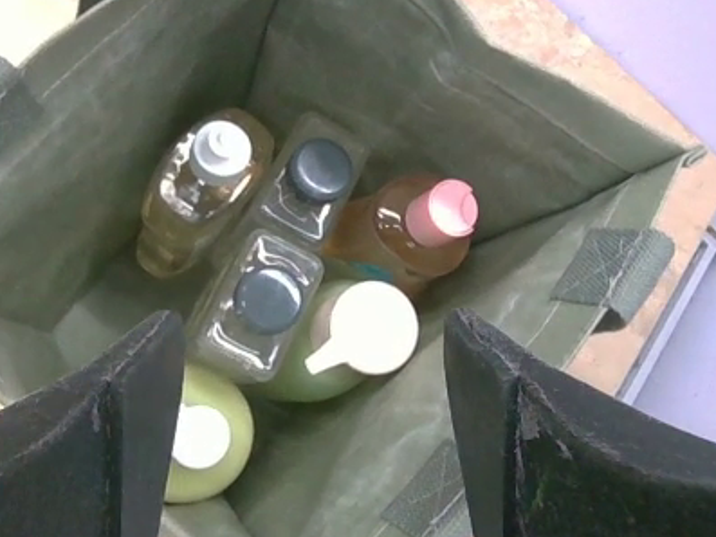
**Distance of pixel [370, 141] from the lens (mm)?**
around 450 millimeters

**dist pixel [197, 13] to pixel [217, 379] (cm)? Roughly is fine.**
around 20 centimeters

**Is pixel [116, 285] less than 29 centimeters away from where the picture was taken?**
no

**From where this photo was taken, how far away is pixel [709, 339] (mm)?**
around 661 millimeters

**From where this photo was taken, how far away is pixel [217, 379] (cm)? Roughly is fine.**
around 41 centimeters

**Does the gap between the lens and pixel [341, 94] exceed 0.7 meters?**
no

